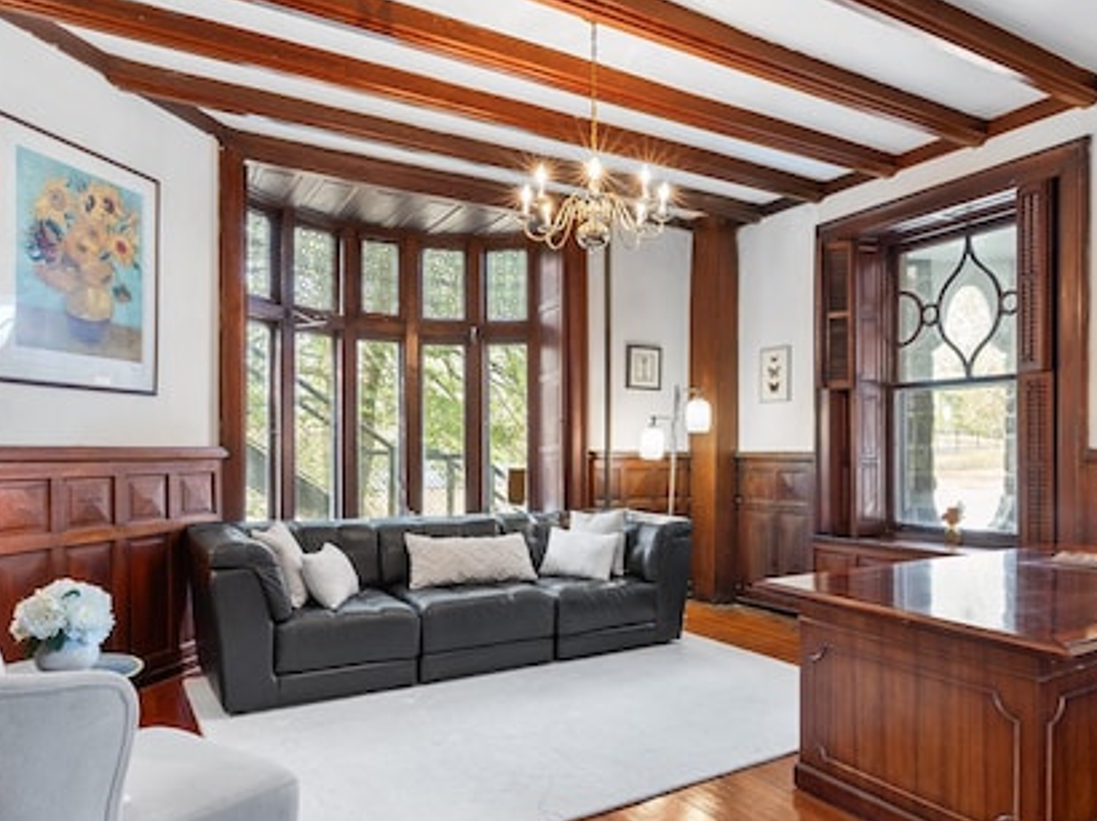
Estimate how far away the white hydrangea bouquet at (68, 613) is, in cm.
254.1
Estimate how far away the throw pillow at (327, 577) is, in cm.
428.9
